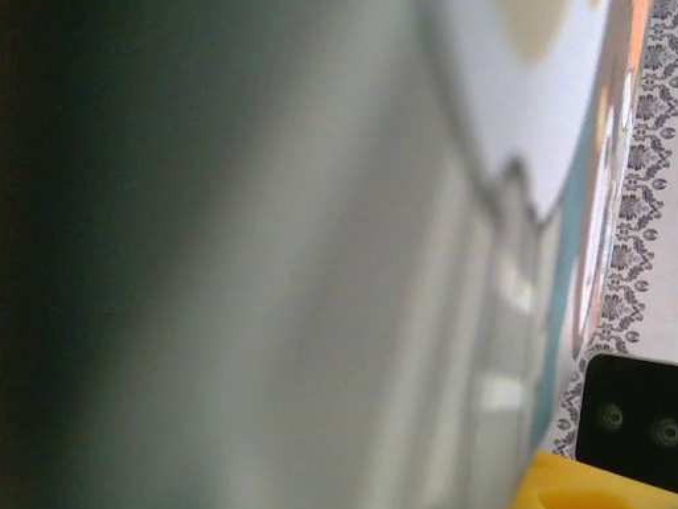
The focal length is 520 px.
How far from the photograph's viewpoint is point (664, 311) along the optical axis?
1.872 feet

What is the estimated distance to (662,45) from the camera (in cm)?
59.7

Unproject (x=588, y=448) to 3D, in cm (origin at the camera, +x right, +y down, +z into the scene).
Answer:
(8.4, 6.5, 16.8)

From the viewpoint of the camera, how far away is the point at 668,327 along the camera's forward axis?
567 mm

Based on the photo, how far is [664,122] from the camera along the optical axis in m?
0.588

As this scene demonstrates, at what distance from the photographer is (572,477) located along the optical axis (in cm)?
7.1

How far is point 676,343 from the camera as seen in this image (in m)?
0.562

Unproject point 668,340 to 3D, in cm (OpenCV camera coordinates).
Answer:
(37.2, 9.7, 56.6)

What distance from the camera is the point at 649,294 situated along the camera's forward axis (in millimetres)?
579

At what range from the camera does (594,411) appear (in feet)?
0.552

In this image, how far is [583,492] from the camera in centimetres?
6.9
